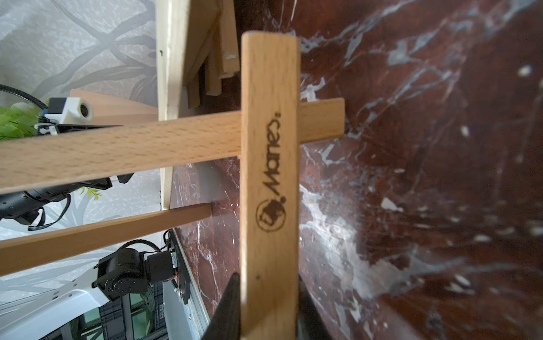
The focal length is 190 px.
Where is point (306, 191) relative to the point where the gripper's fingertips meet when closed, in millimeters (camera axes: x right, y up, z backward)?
(27, 38, -31)

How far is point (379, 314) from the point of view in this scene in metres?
0.093

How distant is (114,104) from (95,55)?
0.627 ft

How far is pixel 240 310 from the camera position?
2.60 inches

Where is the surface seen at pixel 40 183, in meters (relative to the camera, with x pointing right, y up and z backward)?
(-0.090, -0.004, -0.076)

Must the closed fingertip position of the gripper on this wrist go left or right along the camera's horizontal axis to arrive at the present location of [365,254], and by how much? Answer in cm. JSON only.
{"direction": "right", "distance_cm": 5.0}

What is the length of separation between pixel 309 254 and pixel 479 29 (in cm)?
12.2

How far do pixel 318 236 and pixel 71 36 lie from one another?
737 mm

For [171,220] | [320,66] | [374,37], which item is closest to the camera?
[374,37]

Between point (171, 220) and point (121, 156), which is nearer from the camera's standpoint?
point (121, 156)

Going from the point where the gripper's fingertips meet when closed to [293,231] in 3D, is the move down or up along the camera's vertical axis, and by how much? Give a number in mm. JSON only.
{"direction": "up", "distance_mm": 31}

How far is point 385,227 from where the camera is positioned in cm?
8.8

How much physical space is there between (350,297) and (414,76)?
0.106 m

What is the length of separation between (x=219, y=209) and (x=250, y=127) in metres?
0.204

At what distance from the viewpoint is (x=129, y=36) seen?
0.547 meters

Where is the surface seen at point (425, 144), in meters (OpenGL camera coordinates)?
(0.063, 0.010, -0.075)

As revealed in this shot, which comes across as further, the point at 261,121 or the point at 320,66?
the point at 320,66

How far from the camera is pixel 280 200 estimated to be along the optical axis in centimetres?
6.5

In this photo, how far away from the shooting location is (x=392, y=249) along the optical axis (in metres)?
0.087

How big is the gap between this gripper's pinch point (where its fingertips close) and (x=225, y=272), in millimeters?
175

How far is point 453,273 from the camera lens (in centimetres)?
7.1

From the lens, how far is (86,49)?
0.508m

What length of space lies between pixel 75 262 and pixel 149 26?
2.463 feet

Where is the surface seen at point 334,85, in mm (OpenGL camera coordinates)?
(38, 44, -104)

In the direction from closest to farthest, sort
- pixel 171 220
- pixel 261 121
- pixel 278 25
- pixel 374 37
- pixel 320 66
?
pixel 261 121, pixel 374 37, pixel 320 66, pixel 278 25, pixel 171 220

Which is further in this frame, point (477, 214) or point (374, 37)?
point (374, 37)

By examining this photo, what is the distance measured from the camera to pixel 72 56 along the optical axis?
1.631 feet
